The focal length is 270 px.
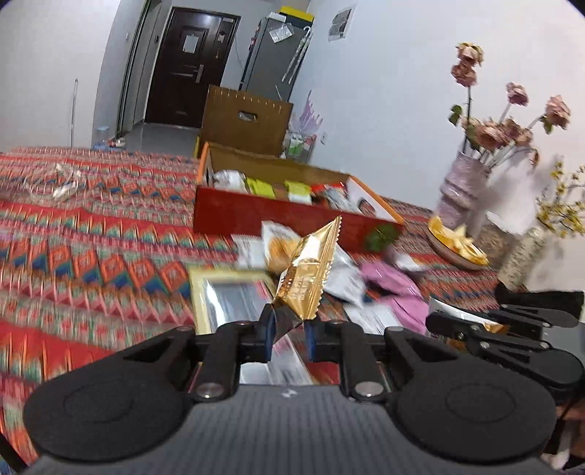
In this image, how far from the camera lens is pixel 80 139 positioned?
1.87m

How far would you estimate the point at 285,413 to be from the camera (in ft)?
0.17

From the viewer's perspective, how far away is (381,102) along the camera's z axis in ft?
4.17

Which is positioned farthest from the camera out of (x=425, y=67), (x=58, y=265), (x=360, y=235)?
(x=425, y=67)

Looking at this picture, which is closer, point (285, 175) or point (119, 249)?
point (119, 249)

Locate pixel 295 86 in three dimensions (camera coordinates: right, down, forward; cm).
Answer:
(4.8, -166.4, 257.0)

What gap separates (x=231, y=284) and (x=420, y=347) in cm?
21.5

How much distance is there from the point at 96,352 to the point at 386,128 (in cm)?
140.3

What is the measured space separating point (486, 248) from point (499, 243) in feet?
0.14

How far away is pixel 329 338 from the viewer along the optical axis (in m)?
0.10

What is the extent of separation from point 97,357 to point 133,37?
3.49 meters

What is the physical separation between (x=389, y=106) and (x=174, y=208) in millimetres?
1257

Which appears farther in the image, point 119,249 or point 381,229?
point 381,229

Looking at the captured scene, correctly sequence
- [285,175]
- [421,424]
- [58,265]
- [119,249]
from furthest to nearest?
[285,175] → [119,249] → [58,265] → [421,424]

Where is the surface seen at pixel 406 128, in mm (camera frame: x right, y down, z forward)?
(531, -529, 1097)

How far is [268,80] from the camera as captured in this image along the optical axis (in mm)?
2534

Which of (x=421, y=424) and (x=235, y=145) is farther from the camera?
(x=235, y=145)

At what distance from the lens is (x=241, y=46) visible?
11.437ft

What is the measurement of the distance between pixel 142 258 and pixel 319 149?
1817 millimetres

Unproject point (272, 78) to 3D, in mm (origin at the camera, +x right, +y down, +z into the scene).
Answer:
(-189, -1752, 2533)

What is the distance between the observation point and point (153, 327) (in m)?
0.20

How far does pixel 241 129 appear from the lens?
1092mm

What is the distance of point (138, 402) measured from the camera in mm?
48
